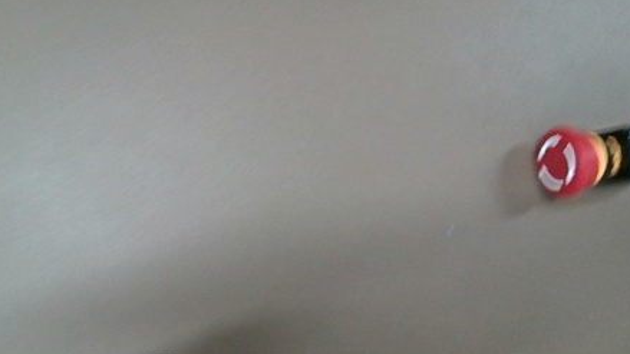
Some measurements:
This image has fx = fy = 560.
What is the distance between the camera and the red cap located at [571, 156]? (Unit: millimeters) I'd say 292 millimeters.
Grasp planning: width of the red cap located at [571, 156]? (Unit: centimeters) Something like 3.5 centimeters.
